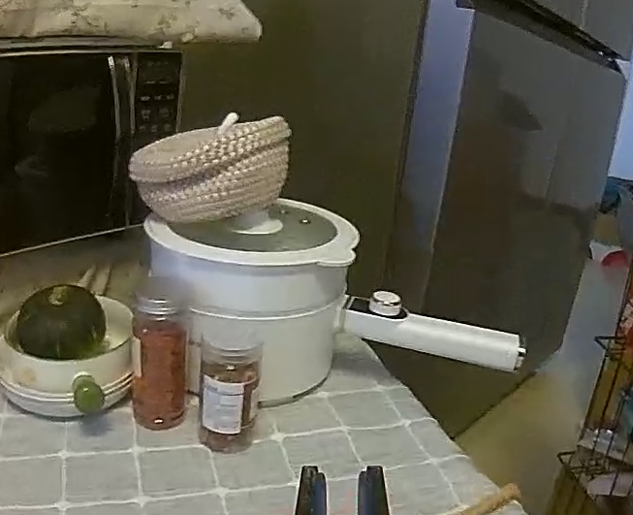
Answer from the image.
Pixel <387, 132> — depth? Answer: 0.786 m
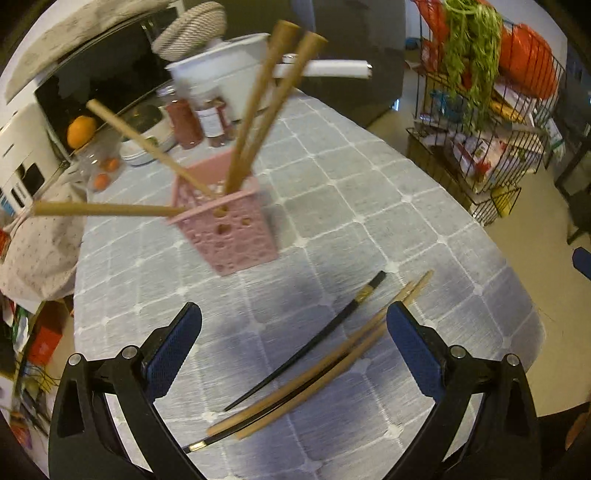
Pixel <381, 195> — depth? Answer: 0.266 m
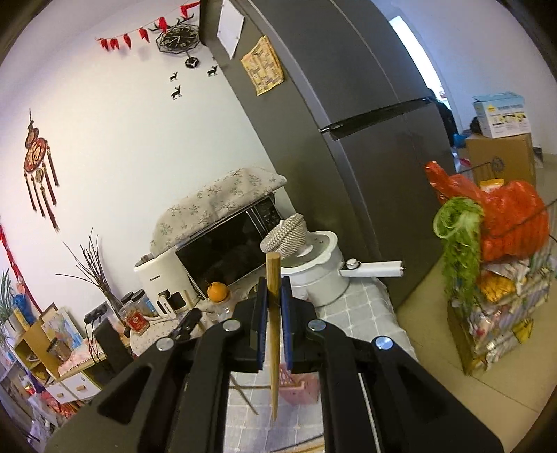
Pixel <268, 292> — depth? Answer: 0.112 m
